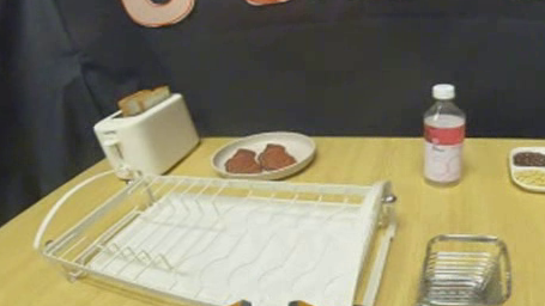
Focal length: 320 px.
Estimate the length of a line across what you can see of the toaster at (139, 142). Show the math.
Actual size: about 22.1 cm
Endpoints: (106, 155), (192, 123)
Size in the image = sqrt((192 - 106)^2 + (155 - 123)^2) = 92 px
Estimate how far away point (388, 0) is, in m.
0.64
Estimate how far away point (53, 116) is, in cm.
100.6
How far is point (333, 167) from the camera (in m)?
0.61
